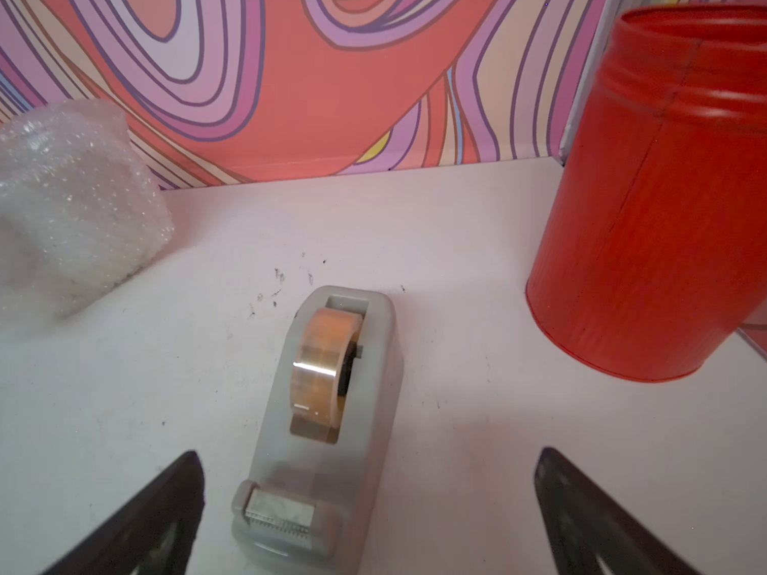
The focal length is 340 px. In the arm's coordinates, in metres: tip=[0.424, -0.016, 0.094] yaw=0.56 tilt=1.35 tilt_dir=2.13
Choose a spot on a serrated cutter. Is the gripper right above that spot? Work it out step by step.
Serrated cutter: pixel (277, 519)
Going straight down, the gripper lands at: (381, 558)
Gap right in the image ≈ -0.037 m
Gap up in the image ≈ 0.002 m
Image right, in the arm's axes = (cos(yaw), sin(yaw)) = (cos(0.56), sin(0.56)) = (0.847, 0.531)
Image up, in the arm's axes = (-sin(yaw), cos(yaw)) = (-0.531, 0.847)
Move = gap right × image right + gap up × image up = -0.037 × (0.847, 0.531) + 0.002 × (-0.531, 0.847) = (-0.032, -0.018) m
Target = tip + move = (0.424, -0.016) + (-0.032, -0.018) = (0.392, -0.034) m
Length of the move = √((-0.032)² + (-0.018)²) = 0.037 m
Lined up (within 0.02 m)? 0.037 ≥ 0.02, so no
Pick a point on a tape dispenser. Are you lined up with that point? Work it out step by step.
Tape dispenser: pixel (323, 392)
Going straight down, the gripper lands at: (381, 558)
Gap right in the image ≈ -0.024 m
Gap up in the image ≈ 0.043 m
Image right, in the arm's axes = (cos(yaw), sin(yaw)) = (cos(0.56), sin(0.56)) = (0.847, 0.531)
Image up, in the arm's axes = (-sin(yaw), cos(yaw)) = (-0.531, 0.847)
Move = gap right × image right + gap up × image up = -0.024 × (0.847, 0.531) + 0.043 × (-0.531, 0.847) = (-0.043, 0.024) m
Target = tip + move = (0.424, -0.016) + (-0.043, 0.024) = (0.381, 0.008) m
Length of the move = √((-0.043)² + 0.024²) = 0.049 m
Lined up (within 0.02 m)? 0.049 ≥ 0.02, so no
